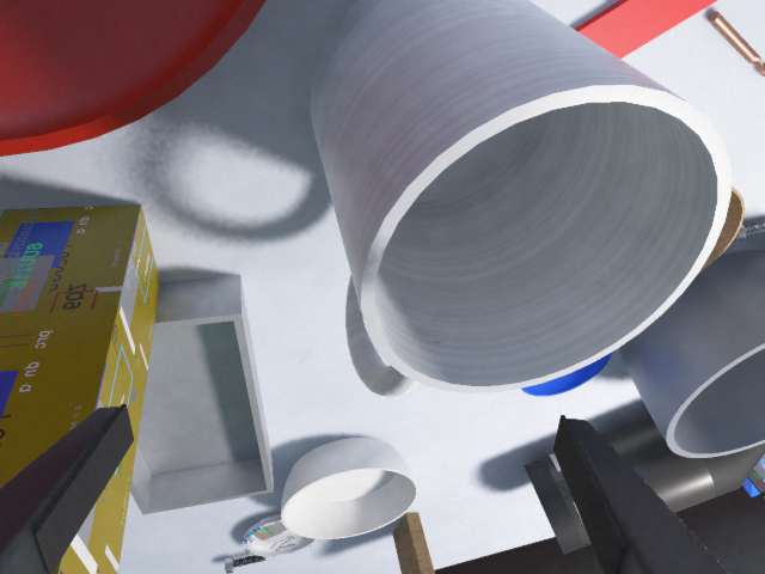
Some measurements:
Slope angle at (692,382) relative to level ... 87°
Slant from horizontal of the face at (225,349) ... 0°
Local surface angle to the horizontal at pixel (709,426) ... 84°
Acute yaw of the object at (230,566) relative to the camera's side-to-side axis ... 1°
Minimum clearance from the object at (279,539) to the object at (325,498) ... 10 mm
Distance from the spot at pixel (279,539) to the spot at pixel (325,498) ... 64 mm
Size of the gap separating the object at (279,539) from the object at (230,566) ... 5 mm
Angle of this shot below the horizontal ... 47°
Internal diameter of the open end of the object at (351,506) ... 83 mm
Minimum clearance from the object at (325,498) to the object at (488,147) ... 132 mm
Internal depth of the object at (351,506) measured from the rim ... 22 mm
